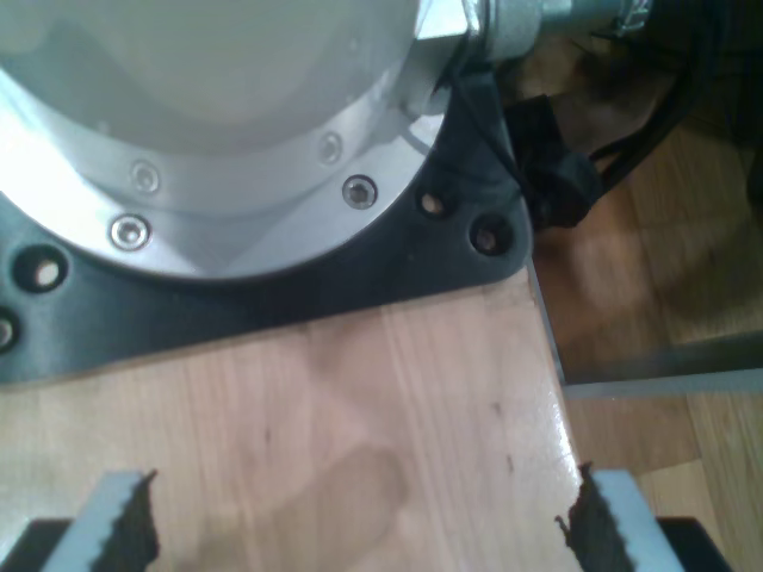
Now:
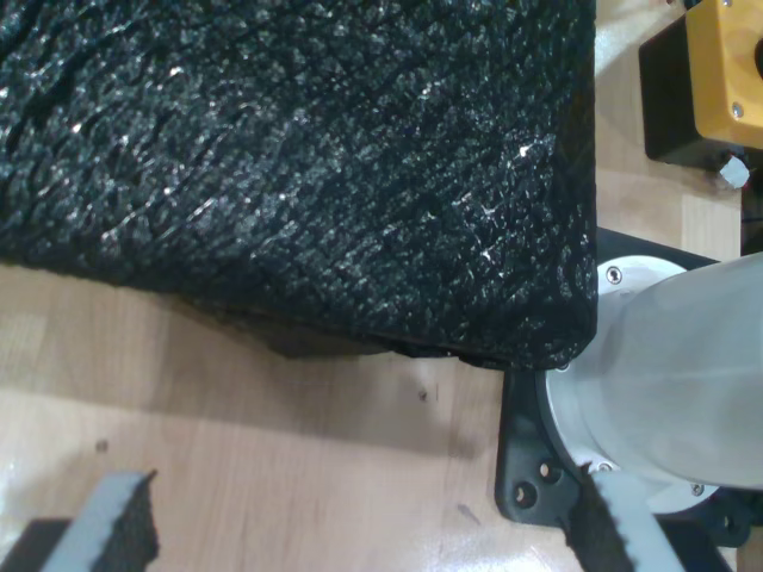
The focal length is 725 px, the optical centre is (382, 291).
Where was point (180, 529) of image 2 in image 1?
out of view
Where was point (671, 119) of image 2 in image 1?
out of view
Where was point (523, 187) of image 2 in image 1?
out of view
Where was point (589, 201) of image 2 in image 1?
out of view
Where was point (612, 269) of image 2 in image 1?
out of view
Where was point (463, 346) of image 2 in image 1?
out of view
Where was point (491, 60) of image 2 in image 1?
out of view
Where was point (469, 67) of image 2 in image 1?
out of view
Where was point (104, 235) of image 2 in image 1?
out of view
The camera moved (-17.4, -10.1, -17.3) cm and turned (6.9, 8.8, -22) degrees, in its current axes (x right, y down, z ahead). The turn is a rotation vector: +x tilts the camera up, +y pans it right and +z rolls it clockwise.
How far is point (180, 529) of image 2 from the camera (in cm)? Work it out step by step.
Match in image 1: out of view, so can't triangulate
Estimated depth: about 27.4 cm
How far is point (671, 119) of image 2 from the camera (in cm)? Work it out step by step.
Match in image 1: out of view, so can't triangulate
Estimated depth: about 37.3 cm
